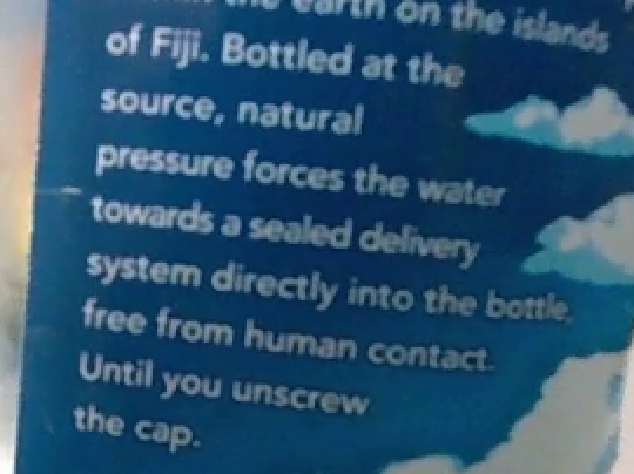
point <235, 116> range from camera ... 5.5cm
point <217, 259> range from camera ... 5.5cm
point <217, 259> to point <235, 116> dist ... 0.9cm
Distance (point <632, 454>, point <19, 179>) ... 50.8cm
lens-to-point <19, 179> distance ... 5.7cm
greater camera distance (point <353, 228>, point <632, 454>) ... point <632, 454>
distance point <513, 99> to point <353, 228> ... 1.2cm
